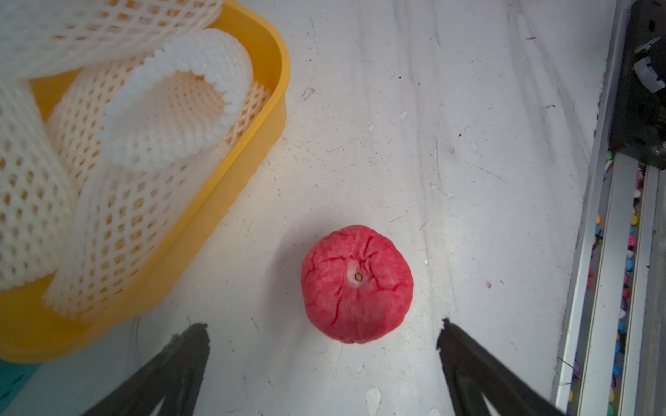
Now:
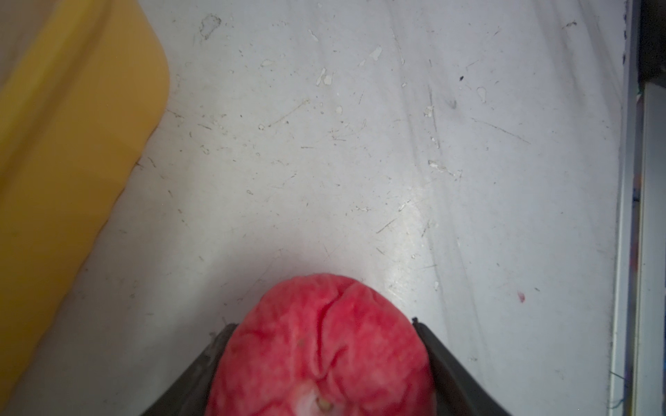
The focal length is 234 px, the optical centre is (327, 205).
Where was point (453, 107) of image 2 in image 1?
[451, 152]
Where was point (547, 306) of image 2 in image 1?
[509, 296]
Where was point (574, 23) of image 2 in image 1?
[553, 106]
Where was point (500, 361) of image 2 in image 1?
[467, 324]
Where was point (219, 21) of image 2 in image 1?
[313, 91]
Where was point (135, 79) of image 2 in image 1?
[278, 120]
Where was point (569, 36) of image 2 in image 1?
[547, 114]
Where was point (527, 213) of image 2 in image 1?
[499, 228]
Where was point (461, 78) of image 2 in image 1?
[459, 135]
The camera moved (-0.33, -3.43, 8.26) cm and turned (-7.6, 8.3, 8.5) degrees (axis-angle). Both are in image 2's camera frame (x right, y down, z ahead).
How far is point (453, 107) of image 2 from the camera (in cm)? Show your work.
In image 1: (451, 152)
Lens distortion: small
Corrected for the turn = (451, 152) rotated by (7.6, -8.3, -8.5) degrees = (404, 107)
Parallax in x = 404 − 453 = -49 px
Pixels from centre = 404 − 327 = 77 px
Depth = (focal length × move right − pixels from centre × move ahead) / parallax = (234 × (-0.33) − 77 × 8.26) / (-49) = (-77.22 − 636.02) / (-49) = -713.24 / (-49) = 14.6 cm
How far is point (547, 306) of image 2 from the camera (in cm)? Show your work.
In image 1: (509, 296)
Lens distortion: small
Corrected for the turn = (509, 296) rotated by (7.6, -8.3, -8.5) degrees = (463, 234)
Parallax in x = 463 − 547 = -84 px
Pixels from centre = 463 − 327 = 136 px
Depth = (focal length × move right − pixels from centre × move ahead) / parallax = (234 × (-0.33) − 136 × 8.26) / (-84) = (-77.22 − 1123.36) / (-84) = -1200.58 / (-84) = 14.3 cm
